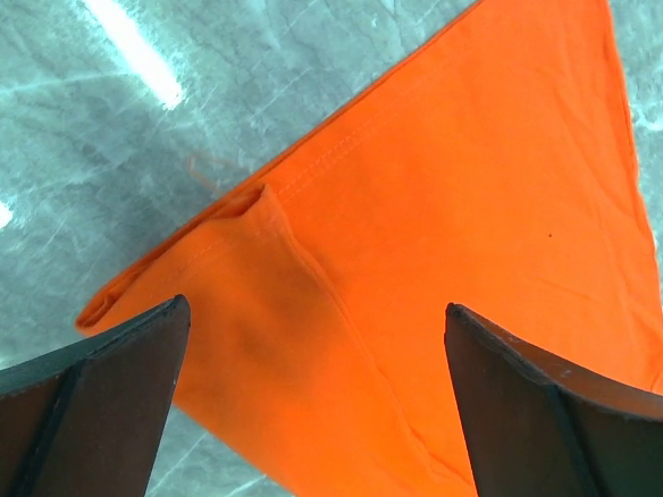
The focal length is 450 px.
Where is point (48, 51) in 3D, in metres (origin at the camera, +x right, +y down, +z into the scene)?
(-0.103, -0.071, 0.162)

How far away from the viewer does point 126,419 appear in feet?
0.34

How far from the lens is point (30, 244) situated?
0.578ft

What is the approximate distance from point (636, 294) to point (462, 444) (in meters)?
0.21

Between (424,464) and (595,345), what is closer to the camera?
(424,464)

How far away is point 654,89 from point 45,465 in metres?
0.40

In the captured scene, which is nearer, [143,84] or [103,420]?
[103,420]

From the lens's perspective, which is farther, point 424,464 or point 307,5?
point 424,464

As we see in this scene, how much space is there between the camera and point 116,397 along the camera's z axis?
0.10m

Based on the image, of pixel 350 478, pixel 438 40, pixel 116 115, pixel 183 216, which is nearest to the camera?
pixel 116 115

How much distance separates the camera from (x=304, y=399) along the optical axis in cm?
25.6

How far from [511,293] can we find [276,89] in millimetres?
215

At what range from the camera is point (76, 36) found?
6.45 inches

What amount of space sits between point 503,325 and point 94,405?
28.7 centimetres

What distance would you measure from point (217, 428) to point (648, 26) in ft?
1.22

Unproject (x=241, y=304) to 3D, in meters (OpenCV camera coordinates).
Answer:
(-0.045, 0.028, 0.221)

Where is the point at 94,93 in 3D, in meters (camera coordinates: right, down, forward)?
(-0.091, -0.060, 0.171)

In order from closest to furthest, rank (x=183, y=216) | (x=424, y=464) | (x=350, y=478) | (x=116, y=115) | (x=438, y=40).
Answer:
(x=116, y=115) < (x=183, y=216) < (x=438, y=40) < (x=350, y=478) < (x=424, y=464)

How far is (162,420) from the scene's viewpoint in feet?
0.42

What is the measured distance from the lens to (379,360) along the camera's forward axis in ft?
0.90

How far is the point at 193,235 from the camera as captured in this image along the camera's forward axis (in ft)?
0.65

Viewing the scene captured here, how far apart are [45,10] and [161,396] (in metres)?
0.14

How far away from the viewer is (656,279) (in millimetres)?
393
